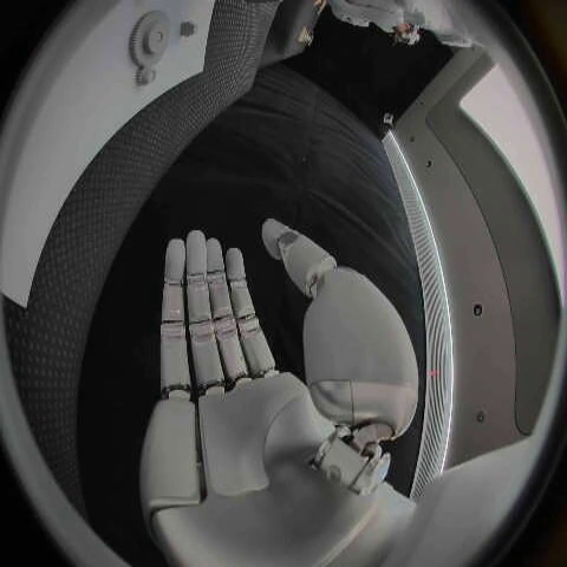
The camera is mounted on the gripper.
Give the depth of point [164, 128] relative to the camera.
181 mm
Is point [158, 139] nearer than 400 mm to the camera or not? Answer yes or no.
yes
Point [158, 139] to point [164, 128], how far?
20 mm
